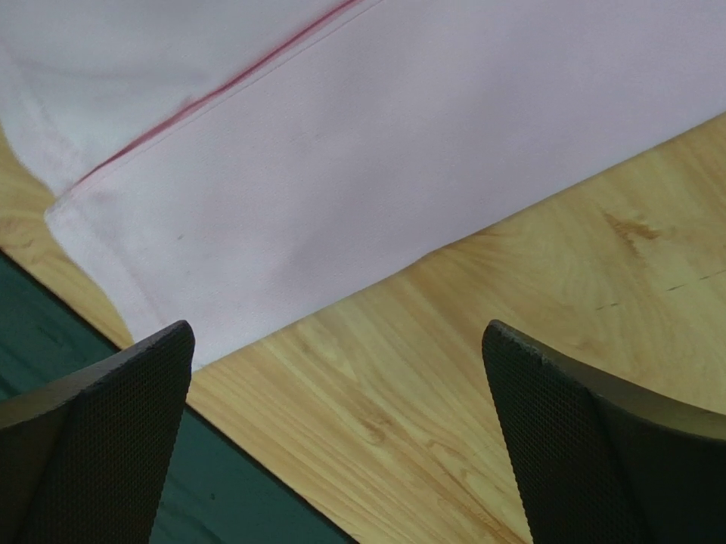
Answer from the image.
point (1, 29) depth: 18cm
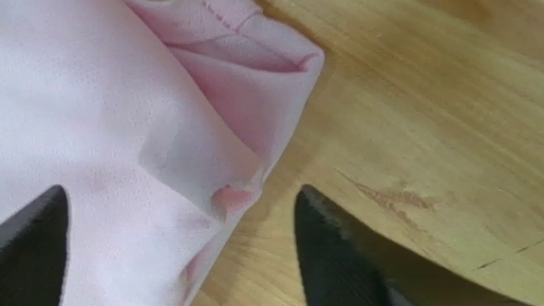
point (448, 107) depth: 18cm
